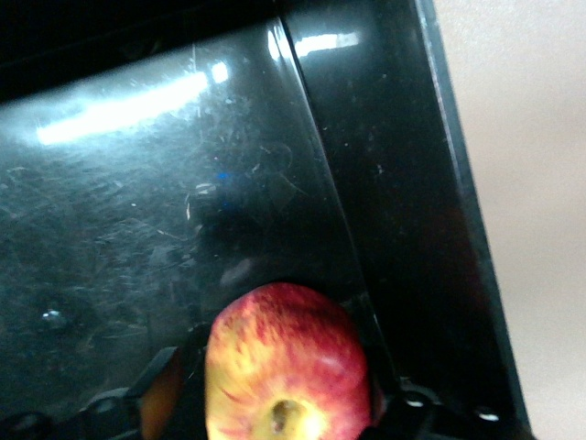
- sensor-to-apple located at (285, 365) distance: 11 cm
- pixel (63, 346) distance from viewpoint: 17 cm
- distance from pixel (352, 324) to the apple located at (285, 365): 4 cm
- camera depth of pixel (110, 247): 17 cm
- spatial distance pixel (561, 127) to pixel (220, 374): 22 cm
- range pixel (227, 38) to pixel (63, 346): 17 cm
